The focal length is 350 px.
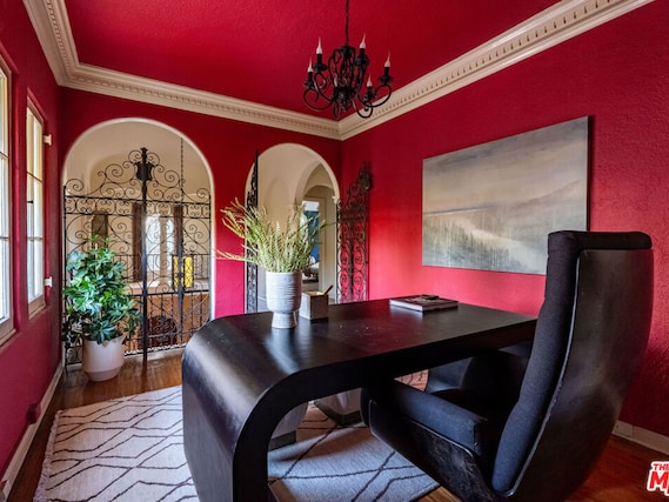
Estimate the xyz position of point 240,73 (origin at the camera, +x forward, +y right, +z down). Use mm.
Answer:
(3226, -881, -1657)

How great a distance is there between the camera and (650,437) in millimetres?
2077

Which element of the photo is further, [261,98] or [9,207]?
[261,98]

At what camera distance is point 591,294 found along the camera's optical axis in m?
0.87

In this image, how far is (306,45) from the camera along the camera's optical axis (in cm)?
278

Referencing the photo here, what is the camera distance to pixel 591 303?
0.87 meters

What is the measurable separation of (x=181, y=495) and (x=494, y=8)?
3.36 m

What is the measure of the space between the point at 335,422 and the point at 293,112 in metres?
3.37

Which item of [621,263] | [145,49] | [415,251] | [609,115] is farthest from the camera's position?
[415,251]

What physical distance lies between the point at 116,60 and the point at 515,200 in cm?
351

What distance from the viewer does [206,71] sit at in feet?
10.4

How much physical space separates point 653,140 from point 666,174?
0.70 feet

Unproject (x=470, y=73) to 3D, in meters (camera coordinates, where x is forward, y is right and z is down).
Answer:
(3.00, 1.17, -1.52)

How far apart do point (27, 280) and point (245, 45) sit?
89.0 inches

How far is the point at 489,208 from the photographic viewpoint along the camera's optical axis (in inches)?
113

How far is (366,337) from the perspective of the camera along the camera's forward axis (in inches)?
55.0

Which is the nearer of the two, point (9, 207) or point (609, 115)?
point (9, 207)

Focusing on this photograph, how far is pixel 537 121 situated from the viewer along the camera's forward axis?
258 centimetres

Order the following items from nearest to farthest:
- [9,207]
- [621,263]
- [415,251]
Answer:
[621,263] < [9,207] < [415,251]

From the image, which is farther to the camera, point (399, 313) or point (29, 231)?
point (29, 231)

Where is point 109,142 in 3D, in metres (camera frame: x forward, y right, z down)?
(5.40, -3.54, -1.70)

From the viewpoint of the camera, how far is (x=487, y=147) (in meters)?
2.89

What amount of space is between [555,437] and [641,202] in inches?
72.0
